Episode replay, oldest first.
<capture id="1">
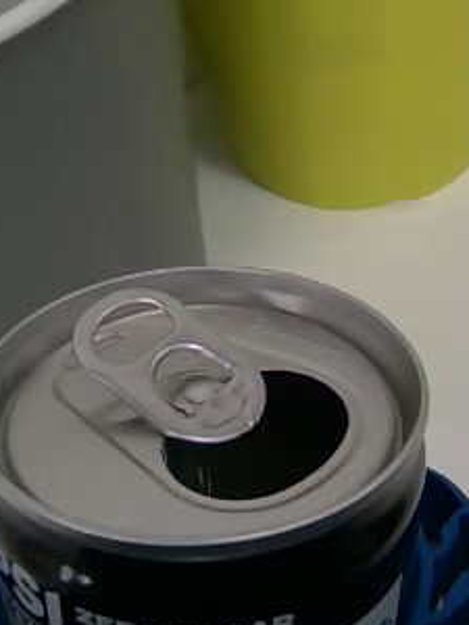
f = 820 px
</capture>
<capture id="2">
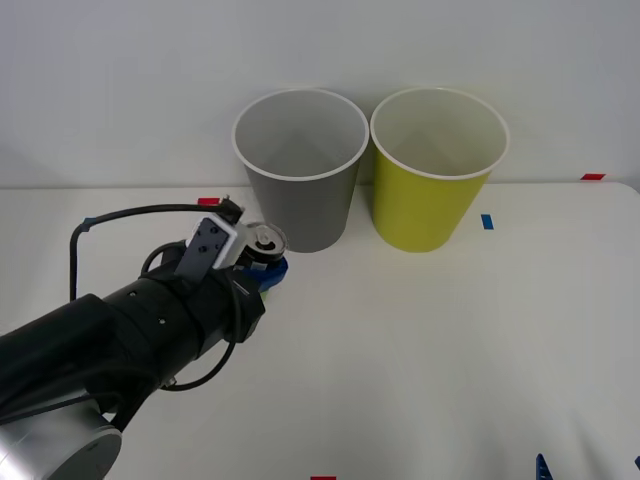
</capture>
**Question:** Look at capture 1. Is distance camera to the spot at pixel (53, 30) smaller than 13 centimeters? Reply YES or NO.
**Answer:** NO.

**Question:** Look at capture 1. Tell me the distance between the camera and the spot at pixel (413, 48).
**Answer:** About 34.8 centimeters.

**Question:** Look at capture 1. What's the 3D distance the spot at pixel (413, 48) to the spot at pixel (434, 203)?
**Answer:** About 10.9 centimeters.

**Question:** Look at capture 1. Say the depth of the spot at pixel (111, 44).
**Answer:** About 22.7 centimeters.

